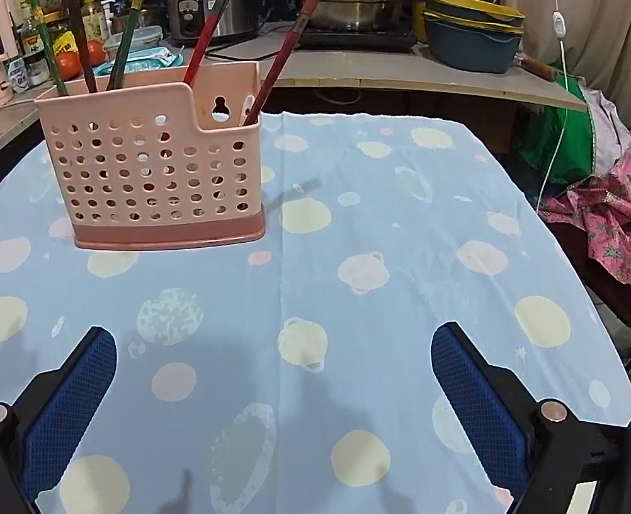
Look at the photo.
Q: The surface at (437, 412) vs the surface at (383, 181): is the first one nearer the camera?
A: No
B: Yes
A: B
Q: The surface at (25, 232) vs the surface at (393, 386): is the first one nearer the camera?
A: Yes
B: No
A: B
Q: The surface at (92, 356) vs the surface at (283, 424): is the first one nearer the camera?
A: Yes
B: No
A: A
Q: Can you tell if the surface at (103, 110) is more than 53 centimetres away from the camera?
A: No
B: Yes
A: A
